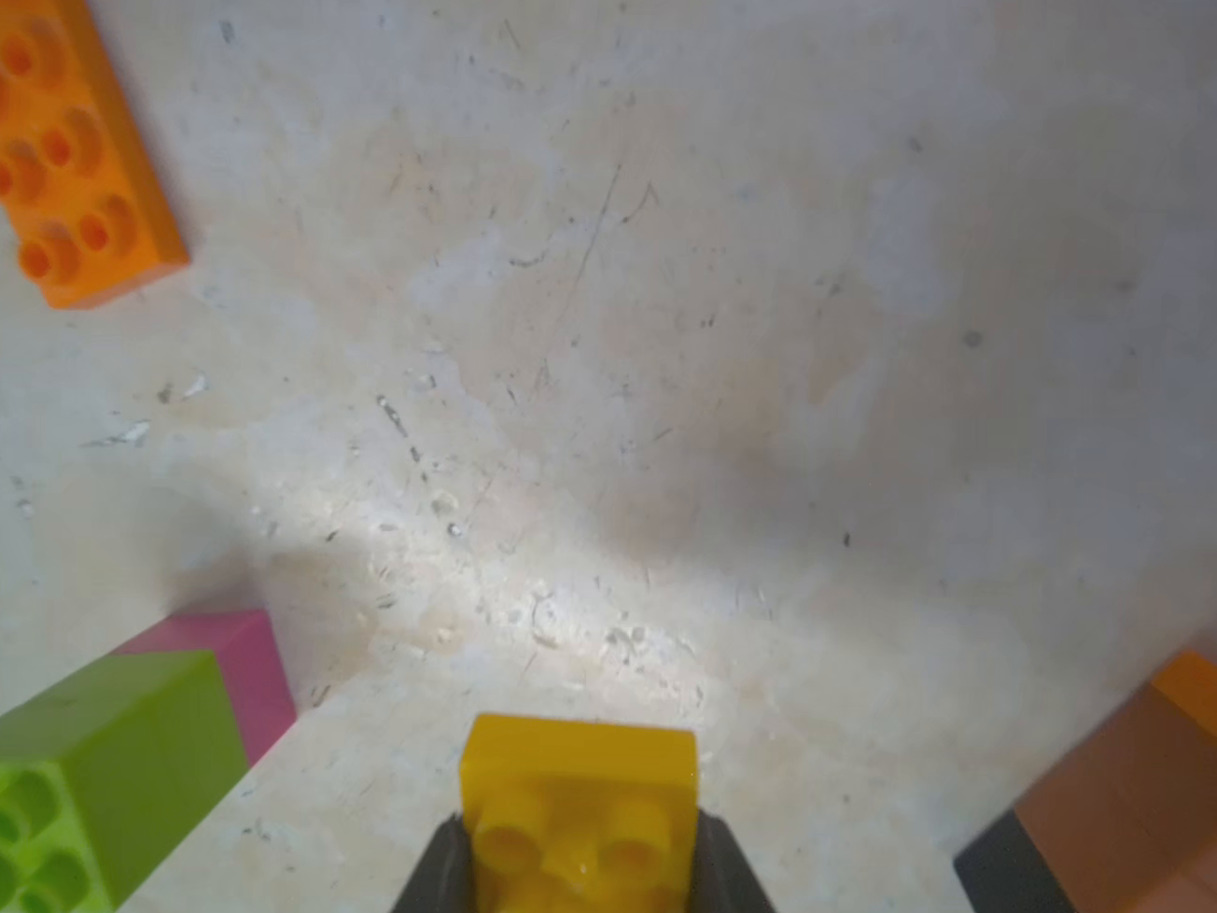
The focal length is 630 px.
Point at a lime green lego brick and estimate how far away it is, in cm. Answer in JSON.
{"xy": [86, 780], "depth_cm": 11.2}
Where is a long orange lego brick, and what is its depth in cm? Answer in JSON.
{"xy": [30, 84], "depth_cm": 12.6}
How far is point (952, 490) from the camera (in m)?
0.127
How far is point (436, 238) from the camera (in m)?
0.132
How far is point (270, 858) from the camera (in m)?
0.185
